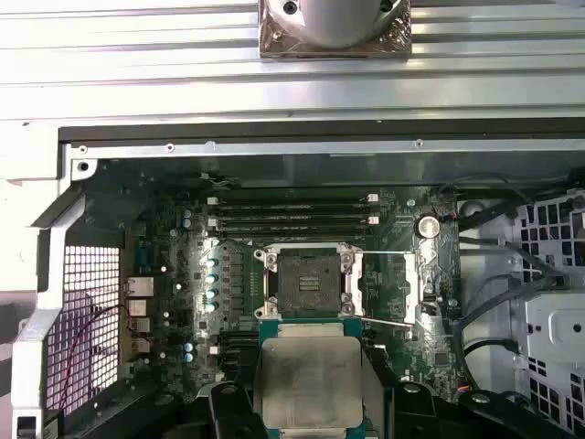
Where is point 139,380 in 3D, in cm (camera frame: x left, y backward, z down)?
(13.4, -32.0, 13.9)

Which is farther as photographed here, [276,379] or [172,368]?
[172,368]

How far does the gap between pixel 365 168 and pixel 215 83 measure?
0.669 ft

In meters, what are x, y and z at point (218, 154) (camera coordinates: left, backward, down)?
(0.040, -0.202, -0.039)

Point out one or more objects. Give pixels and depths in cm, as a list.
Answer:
- thin square silver-grey cpu (311, 379): 15.5 cm

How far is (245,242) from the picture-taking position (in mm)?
345

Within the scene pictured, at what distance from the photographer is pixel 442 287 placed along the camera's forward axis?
0.339 meters

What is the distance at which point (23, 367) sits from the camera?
0.647 ft

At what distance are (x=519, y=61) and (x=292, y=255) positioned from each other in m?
0.314

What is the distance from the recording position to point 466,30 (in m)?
0.384

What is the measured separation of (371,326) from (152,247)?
22.0cm

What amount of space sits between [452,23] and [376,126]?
0.277 metres

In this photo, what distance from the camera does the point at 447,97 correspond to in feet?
1.229

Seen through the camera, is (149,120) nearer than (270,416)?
No

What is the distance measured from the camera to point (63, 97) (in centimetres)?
38.1

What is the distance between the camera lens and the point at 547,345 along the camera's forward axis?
0.254 m

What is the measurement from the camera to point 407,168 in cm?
27.8

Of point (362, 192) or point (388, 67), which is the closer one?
point (362, 192)
